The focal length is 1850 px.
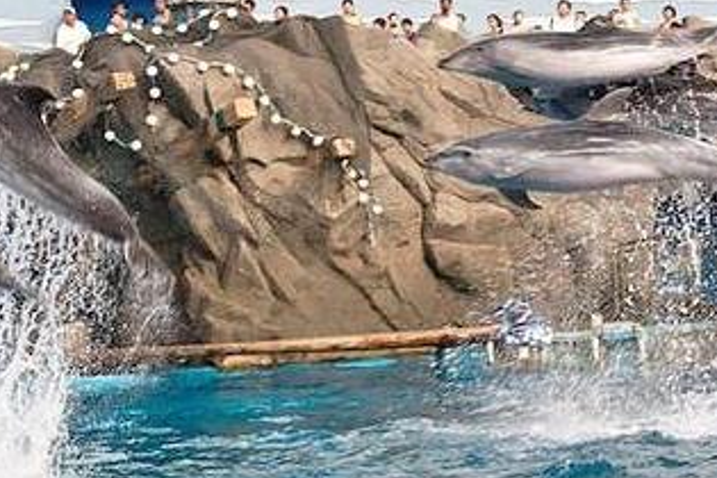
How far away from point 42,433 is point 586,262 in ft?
25.4

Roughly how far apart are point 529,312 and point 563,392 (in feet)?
7.32

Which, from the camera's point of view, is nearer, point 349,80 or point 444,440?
point 444,440

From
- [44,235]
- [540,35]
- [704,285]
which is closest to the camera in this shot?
[540,35]

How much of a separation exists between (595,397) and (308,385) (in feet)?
8.14

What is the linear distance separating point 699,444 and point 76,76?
8644mm

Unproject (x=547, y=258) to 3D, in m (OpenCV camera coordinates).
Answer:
(1.68, 0.17, 16.45)

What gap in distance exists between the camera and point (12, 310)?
14.1 m

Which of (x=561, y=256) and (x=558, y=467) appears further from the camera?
(x=561, y=256)

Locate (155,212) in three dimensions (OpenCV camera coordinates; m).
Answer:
(-1.75, -0.23, 15.95)

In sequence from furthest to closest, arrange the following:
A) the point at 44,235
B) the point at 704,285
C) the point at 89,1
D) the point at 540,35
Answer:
the point at 89,1, the point at 704,285, the point at 44,235, the point at 540,35

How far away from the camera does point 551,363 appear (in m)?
13.6

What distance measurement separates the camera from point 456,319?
16.2 m

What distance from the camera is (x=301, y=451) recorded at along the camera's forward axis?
32.1ft

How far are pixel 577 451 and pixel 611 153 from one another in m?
1.63

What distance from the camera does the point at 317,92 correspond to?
16.8 meters

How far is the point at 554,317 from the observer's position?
16220 mm

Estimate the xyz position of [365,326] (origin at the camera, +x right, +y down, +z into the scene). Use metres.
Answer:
(0.06, 0.75, 15.83)

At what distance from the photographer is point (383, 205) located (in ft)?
53.0

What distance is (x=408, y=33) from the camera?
19351 mm

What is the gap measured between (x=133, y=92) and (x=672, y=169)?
8128mm

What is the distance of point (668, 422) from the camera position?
33.9ft
